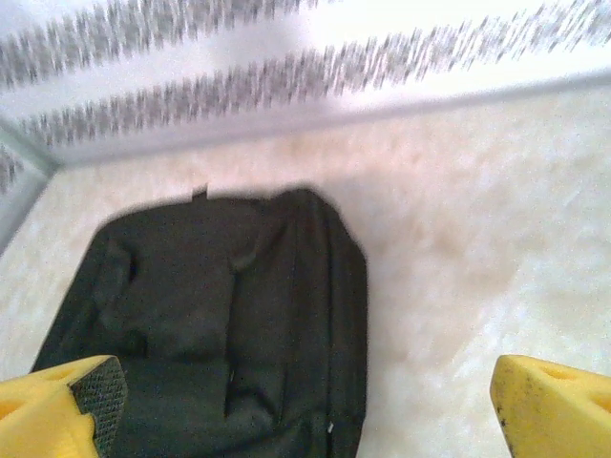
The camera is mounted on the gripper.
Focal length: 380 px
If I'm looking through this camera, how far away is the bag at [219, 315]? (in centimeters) ~32.2 cm
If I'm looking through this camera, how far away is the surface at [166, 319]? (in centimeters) ~33.1 cm
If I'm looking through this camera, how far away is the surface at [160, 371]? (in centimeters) ~30.8 cm
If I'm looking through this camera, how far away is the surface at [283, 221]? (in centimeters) ~36.2 cm
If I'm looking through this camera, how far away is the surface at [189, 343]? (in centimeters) ~31.4 cm
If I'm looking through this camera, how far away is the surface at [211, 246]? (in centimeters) ~37.5 cm
